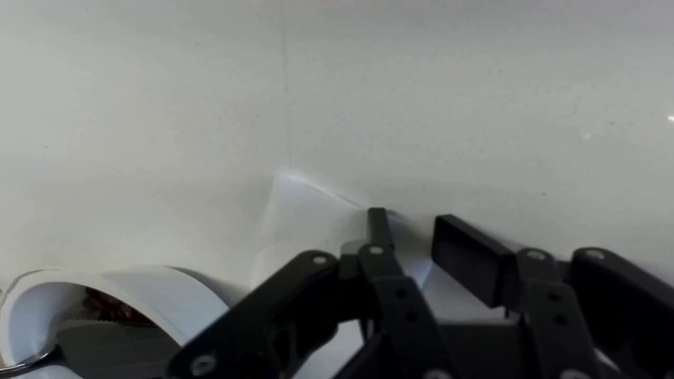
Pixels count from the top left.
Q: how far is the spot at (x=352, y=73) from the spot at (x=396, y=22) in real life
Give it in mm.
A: It's about 26 mm.
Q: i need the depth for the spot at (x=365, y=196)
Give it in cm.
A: That's 17.5 cm.
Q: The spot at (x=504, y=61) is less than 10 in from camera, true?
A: yes
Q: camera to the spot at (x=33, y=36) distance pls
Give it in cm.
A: The spot at (x=33, y=36) sits about 20.2 cm away.
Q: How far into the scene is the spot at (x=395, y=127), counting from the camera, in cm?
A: It's about 16.0 cm away.
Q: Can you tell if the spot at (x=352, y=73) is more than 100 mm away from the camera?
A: yes
